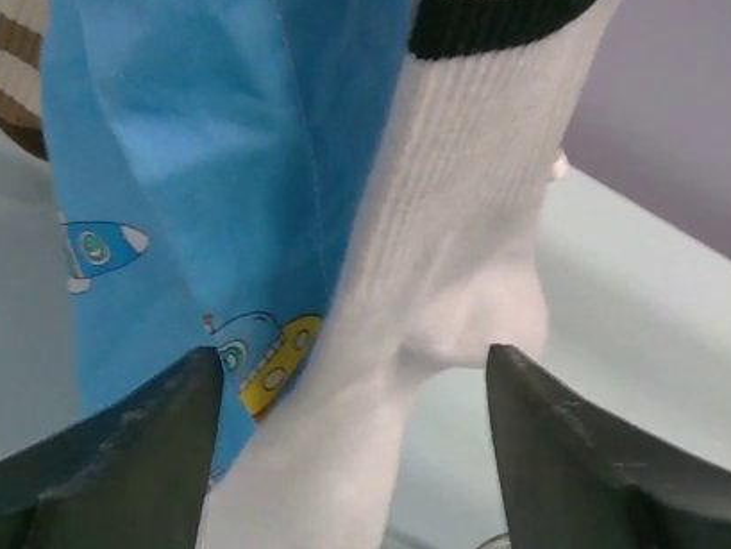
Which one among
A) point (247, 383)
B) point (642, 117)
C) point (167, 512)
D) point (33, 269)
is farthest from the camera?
point (642, 117)

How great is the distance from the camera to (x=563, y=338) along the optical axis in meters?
0.488

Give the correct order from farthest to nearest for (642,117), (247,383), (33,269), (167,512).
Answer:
(642,117) → (33,269) → (247,383) → (167,512)

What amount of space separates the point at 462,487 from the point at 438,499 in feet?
0.058

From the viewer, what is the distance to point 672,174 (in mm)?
641

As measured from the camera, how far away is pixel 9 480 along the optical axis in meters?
0.079

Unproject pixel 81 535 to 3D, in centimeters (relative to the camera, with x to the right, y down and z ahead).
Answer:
(-3.1, 2.9, 7.6)

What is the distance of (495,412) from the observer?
0.144 m

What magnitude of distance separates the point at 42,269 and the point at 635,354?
0.398m

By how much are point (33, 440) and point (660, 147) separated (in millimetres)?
554

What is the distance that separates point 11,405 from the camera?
32.9 cm

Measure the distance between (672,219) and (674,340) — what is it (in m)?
0.186

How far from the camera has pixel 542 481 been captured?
0.357 ft

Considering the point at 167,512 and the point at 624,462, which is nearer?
the point at 624,462

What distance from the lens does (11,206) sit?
1.284 feet

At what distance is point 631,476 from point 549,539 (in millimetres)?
30

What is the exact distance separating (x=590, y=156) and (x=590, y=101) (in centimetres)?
5.7

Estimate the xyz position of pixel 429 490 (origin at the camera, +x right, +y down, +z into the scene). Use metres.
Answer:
(0.036, 0.120, 0.387)

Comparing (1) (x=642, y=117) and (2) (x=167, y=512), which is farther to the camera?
(1) (x=642, y=117)

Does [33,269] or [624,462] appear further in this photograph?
[33,269]

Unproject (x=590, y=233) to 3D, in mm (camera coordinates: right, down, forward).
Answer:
(182, -33, 565)

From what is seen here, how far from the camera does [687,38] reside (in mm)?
558

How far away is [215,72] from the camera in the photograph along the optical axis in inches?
5.75
